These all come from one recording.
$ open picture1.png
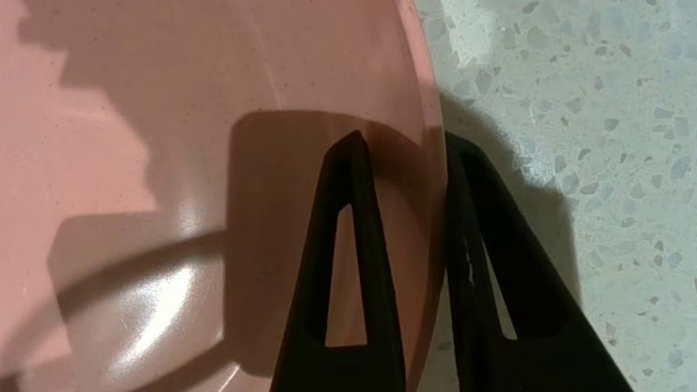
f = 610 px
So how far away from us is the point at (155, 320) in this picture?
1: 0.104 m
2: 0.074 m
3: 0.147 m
3
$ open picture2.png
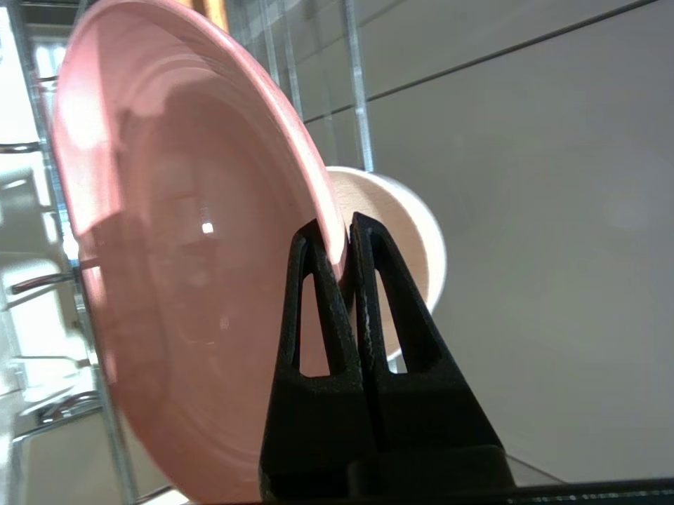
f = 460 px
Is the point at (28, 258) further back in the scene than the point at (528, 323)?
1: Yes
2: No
1
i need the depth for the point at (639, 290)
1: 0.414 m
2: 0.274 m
2
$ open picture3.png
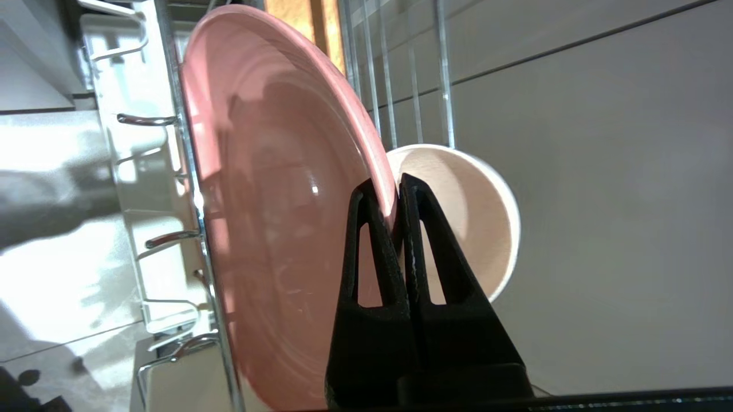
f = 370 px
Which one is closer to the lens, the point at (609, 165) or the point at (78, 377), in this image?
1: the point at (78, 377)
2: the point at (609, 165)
2
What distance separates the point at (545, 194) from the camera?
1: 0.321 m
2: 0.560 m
1
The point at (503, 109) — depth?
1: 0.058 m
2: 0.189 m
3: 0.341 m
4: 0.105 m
3
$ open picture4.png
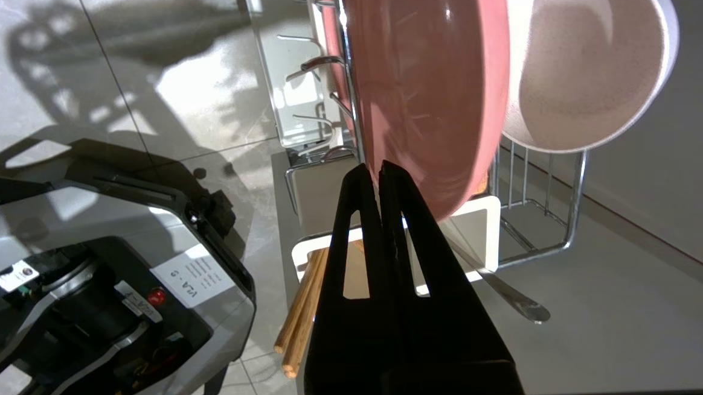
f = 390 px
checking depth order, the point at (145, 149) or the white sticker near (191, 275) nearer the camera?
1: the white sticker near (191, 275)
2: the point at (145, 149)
1
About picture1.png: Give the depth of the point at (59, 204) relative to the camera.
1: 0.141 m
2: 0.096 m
1
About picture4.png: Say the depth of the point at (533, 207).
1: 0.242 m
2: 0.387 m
2
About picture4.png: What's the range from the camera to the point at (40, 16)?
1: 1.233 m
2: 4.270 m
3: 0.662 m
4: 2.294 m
3
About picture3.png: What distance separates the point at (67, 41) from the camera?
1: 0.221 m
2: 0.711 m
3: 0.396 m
3
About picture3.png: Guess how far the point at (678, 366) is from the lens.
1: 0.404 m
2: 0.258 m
2
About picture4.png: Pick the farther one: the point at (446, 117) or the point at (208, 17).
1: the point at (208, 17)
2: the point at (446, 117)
1
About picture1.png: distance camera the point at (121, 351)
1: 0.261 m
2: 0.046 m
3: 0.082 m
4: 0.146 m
4
